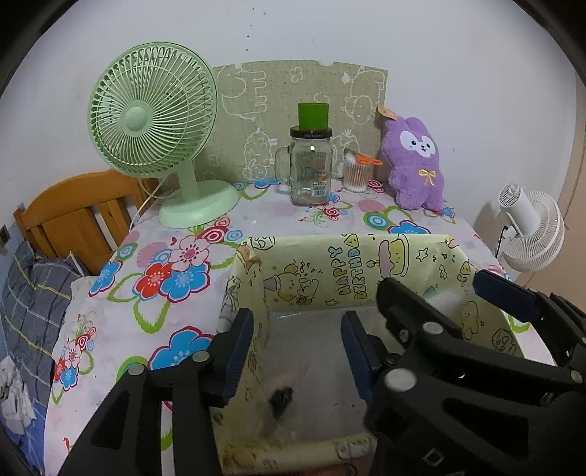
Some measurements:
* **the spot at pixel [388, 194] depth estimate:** 45.8 cm
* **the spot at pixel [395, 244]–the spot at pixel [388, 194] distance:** 33.0 cm
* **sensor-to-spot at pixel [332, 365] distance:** 18.4 cm
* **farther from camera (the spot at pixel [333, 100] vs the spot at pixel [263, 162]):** the spot at pixel [263, 162]
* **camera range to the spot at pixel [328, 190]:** 40.5 cm
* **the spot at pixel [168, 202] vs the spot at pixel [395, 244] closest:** the spot at pixel [395, 244]
